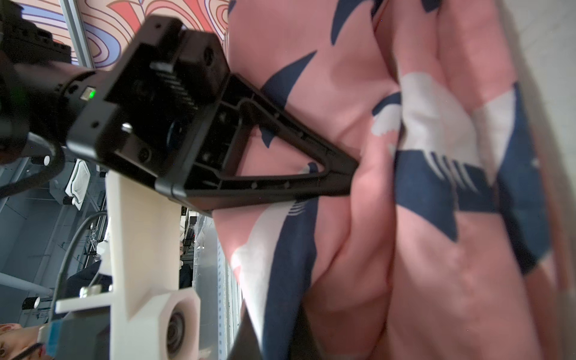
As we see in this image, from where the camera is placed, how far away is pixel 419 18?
75mm

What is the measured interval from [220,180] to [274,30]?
0.072 meters

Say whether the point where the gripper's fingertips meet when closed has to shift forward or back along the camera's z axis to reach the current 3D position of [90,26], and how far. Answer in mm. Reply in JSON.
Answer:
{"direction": "forward", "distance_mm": 446}

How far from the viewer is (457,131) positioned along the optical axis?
2.42 inches

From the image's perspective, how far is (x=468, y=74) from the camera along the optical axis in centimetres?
6.6

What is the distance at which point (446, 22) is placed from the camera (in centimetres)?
7.3

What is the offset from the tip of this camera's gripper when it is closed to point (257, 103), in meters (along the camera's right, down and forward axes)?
(-0.012, -0.086, 0.005)

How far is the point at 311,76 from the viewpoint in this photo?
9.2 centimetres

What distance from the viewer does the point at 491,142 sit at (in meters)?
0.059

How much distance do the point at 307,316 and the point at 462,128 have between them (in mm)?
79

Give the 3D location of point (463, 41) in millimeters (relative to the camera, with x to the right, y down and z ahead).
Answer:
(62, -43, 68)

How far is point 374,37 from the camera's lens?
0.263ft

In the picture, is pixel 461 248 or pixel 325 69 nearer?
pixel 461 248

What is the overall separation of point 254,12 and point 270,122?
0.050 meters

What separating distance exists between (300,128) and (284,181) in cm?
2.7

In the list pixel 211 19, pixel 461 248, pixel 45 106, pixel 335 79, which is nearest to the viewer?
pixel 461 248

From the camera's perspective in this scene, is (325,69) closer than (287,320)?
No

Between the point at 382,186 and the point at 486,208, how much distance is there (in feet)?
0.088

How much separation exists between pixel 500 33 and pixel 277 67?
0.080m

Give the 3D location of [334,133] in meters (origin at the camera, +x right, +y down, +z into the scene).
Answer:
(0.025, -0.020, 0.092)

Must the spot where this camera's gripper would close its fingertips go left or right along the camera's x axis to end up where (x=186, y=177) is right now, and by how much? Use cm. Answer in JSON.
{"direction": "left", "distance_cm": 3.9}

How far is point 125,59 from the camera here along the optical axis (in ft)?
0.270

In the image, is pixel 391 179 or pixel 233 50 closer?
pixel 391 179

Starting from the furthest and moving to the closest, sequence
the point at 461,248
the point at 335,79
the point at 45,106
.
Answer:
1. the point at 45,106
2. the point at 335,79
3. the point at 461,248

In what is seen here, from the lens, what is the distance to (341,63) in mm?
83

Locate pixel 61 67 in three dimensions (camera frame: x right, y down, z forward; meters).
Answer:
(-0.130, -0.062, 0.119)

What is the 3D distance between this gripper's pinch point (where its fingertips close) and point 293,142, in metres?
0.068
